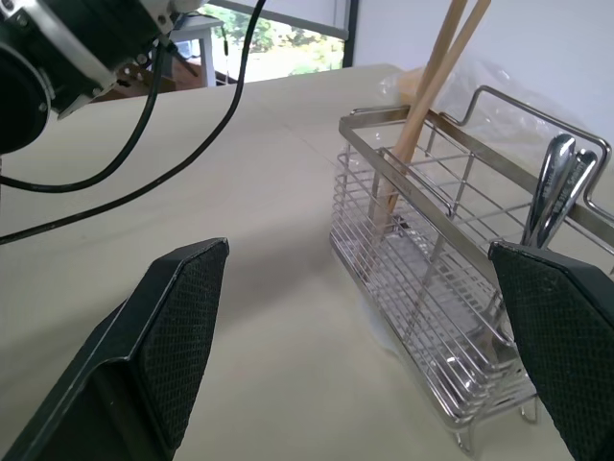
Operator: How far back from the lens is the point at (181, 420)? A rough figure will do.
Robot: ~0.07 metres
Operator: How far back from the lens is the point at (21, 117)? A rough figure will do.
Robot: ~0.21 metres
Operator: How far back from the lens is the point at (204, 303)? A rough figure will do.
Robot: ~0.08 metres
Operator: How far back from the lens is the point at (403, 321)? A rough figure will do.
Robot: ~0.31 metres
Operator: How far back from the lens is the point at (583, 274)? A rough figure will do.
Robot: ~0.07 metres
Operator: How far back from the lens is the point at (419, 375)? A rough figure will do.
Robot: ~0.28 metres
